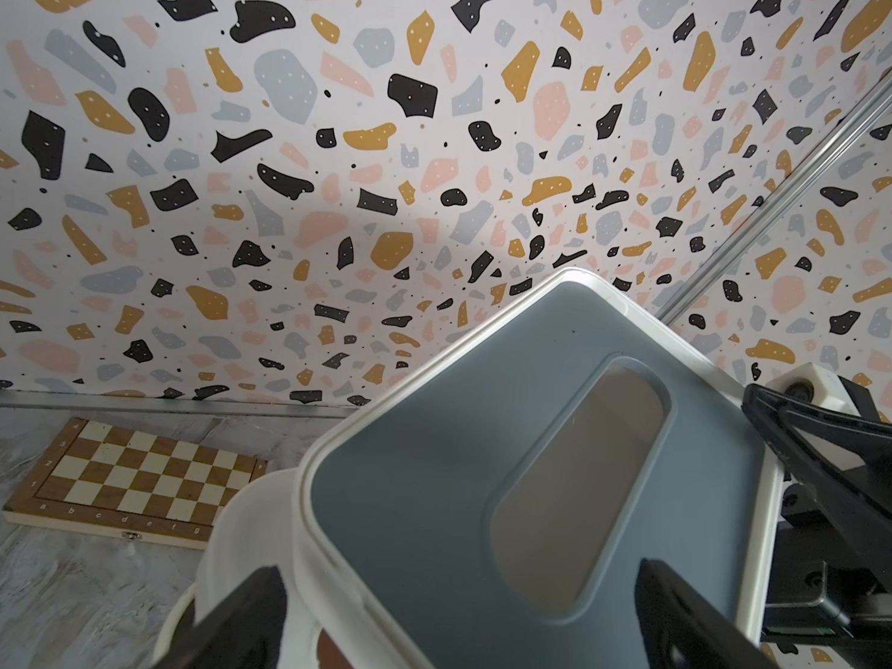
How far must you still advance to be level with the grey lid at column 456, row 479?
4.2cm
